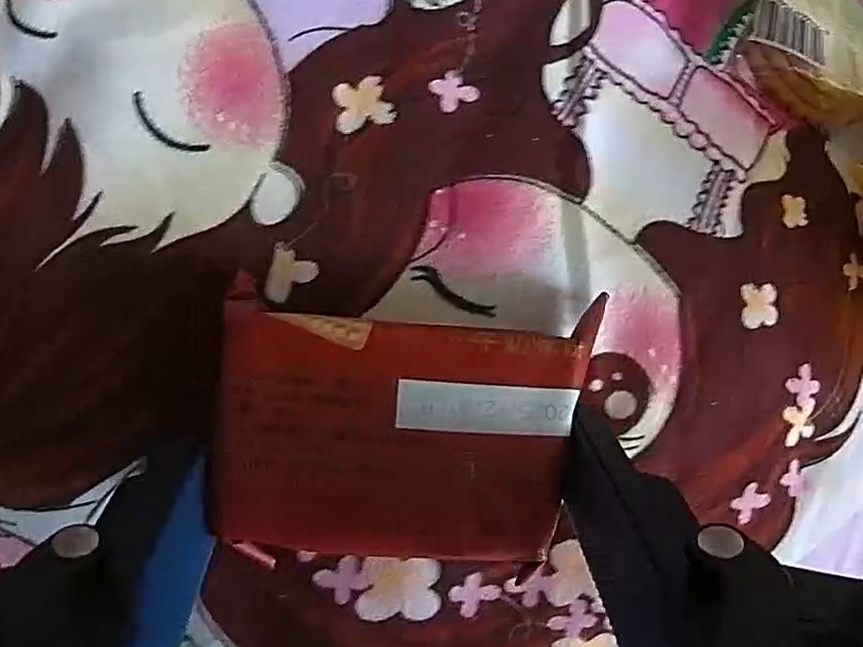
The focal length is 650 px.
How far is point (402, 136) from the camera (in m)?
0.141
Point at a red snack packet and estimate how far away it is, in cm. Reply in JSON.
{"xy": [395, 433], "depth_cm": 10.2}
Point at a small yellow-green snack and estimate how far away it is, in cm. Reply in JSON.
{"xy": [806, 40], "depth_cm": 14.6}
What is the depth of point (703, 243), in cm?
14.7
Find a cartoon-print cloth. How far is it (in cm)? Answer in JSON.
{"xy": [75, 159], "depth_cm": 12.6}
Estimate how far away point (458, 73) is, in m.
0.145
